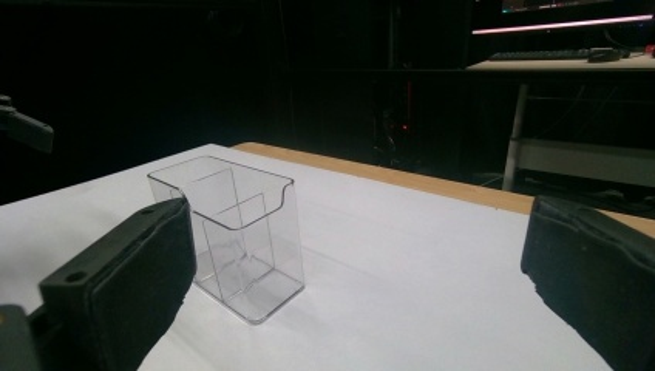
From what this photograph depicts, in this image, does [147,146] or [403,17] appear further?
[403,17]

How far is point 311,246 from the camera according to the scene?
1.173ft

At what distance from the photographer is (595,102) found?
1.72 metres

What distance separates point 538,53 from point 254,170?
1.45 meters

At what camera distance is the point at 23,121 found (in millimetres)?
307

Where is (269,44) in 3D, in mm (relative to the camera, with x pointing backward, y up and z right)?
(-1437, 606, -246)

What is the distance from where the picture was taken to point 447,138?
1783mm

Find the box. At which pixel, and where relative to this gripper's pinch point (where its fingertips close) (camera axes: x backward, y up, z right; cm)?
(230, 232), offset (-11.3, -2.5, -7.3)

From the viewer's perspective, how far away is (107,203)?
48.7 centimetres

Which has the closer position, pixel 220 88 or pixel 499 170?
pixel 220 88

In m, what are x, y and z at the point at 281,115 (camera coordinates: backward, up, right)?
(-1.580, 0.330, -0.211)

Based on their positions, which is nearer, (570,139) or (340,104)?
(340,104)

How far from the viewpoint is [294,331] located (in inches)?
9.98

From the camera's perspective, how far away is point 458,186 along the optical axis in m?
0.50

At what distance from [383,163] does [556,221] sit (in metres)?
1.91

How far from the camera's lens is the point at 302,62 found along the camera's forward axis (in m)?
1.57

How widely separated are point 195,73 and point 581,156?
1.61 meters

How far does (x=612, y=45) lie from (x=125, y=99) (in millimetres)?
1780
